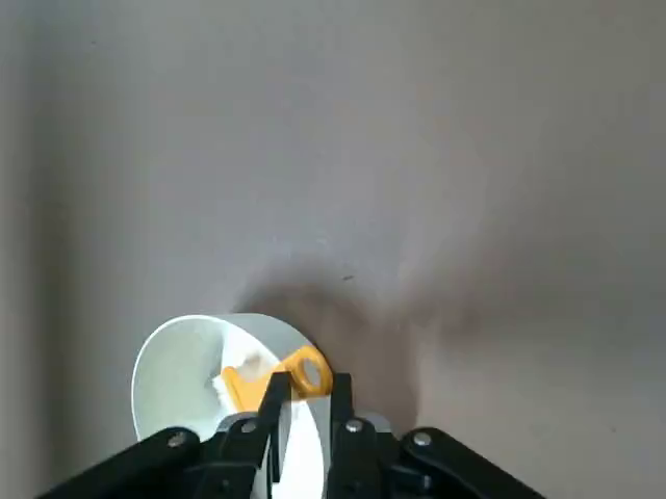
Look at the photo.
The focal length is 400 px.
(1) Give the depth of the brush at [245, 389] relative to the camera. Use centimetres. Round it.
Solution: 21 cm
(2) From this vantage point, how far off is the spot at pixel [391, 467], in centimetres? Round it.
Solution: 9 cm
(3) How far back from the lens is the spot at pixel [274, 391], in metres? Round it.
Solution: 0.13 m
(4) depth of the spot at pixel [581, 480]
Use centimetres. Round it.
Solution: 17 cm
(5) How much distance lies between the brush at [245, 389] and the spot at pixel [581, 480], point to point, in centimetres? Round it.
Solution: 16 cm
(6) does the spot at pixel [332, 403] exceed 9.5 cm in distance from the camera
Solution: Yep
